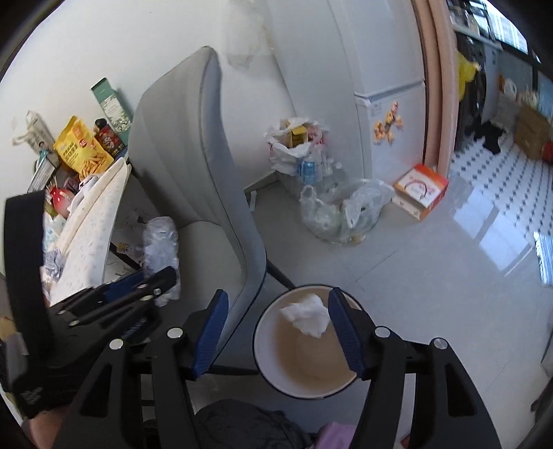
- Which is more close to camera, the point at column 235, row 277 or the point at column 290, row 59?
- The point at column 235, row 277
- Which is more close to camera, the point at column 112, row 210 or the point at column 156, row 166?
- The point at column 112, row 210
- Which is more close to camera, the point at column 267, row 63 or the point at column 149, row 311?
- The point at column 149, row 311
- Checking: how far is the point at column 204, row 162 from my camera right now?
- Approximately 28.7 centimeters
